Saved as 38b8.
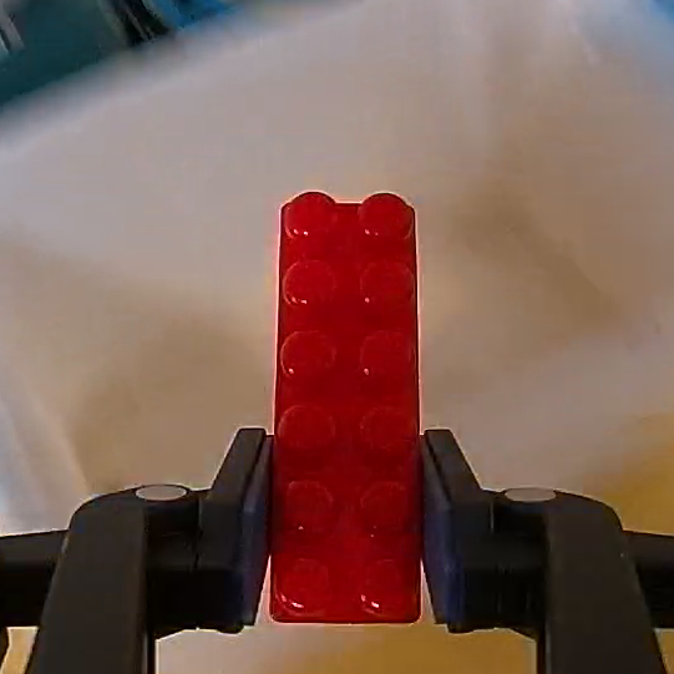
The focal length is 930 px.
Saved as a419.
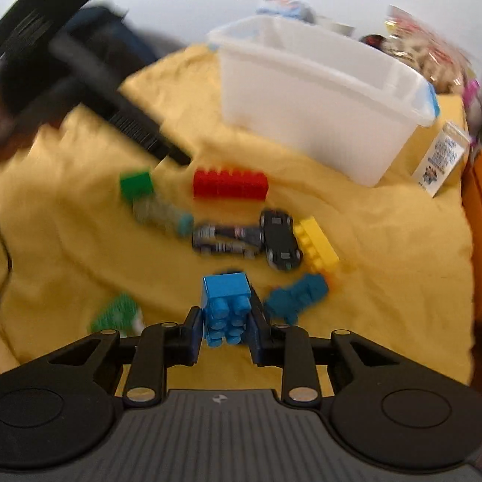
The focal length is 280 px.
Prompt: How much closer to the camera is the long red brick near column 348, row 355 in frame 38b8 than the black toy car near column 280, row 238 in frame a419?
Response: 10.2 centimetres

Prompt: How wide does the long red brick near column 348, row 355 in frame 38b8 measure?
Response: 2.3 centimetres

